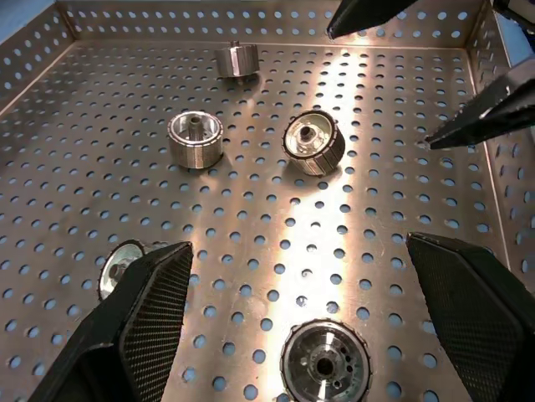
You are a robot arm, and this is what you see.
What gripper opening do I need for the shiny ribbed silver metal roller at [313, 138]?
4.9 cm

